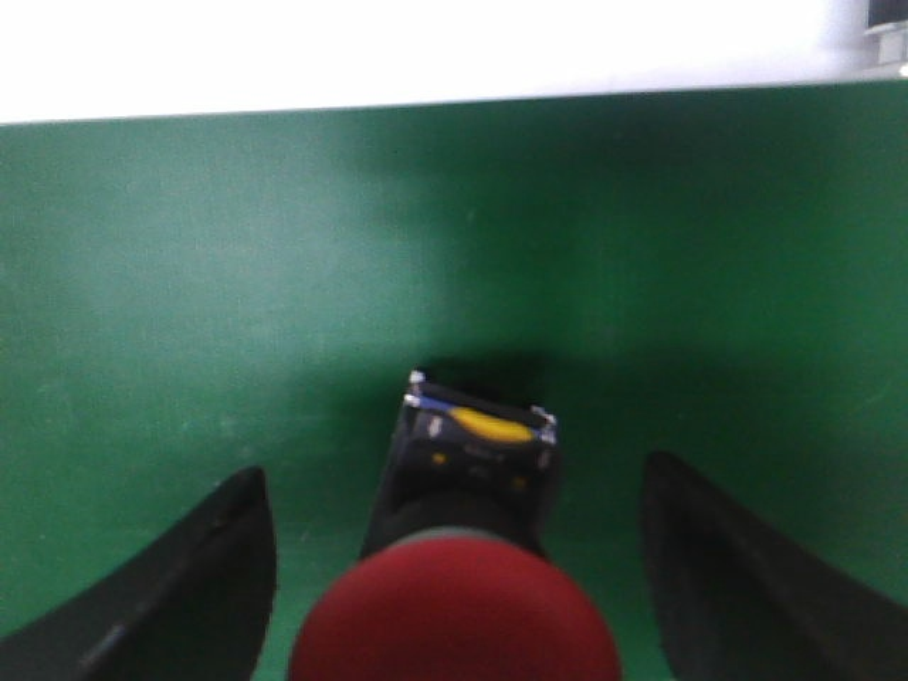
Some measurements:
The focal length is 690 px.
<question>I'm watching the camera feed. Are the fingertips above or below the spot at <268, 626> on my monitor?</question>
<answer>above</answer>
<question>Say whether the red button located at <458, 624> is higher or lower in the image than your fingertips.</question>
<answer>lower</answer>
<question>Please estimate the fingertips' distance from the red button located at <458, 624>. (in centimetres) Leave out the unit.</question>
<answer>3.8</answer>
